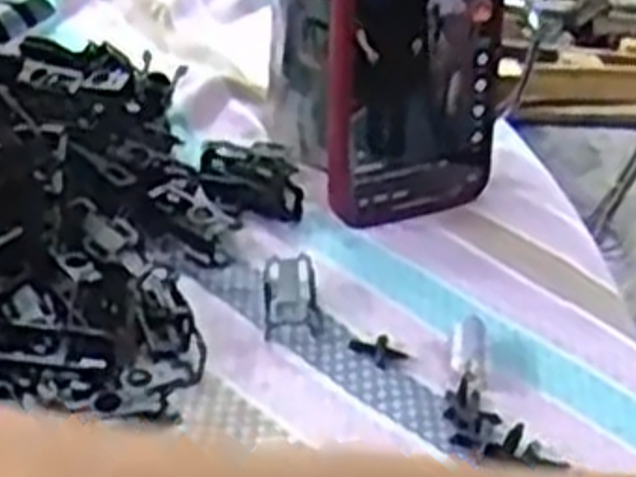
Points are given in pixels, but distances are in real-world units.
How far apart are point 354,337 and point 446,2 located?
0.144 metres

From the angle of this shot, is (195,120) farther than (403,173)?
Yes

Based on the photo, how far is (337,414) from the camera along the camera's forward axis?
0.434 metres

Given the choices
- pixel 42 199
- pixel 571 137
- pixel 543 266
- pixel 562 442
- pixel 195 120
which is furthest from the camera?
pixel 571 137

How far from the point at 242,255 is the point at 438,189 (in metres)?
0.097

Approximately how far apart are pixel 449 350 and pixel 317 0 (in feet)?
0.531

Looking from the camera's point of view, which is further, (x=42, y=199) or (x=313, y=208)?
(x=313, y=208)

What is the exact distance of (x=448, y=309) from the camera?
0.491 m

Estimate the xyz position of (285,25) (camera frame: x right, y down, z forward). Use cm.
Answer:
(-1.4, -9.4, 56.4)

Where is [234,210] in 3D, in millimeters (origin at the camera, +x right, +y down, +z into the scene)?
(-35, -12, 533)

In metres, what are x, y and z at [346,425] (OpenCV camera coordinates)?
(0.010, 0.063, 0.431)

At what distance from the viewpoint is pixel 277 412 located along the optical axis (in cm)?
42.8

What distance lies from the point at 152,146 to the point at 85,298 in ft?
0.304

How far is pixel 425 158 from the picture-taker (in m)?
0.544

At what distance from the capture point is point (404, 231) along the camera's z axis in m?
0.532

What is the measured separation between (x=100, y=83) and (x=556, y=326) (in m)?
0.209

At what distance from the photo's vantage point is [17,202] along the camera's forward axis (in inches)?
18.55

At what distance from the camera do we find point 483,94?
0.539m

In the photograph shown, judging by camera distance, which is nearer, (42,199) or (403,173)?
(42,199)

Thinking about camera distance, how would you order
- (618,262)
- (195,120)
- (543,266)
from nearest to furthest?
(543,266) < (195,120) < (618,262)

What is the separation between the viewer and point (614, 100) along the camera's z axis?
2668 mm

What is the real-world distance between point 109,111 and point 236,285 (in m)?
0.090

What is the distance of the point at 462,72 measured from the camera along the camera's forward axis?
530 mm
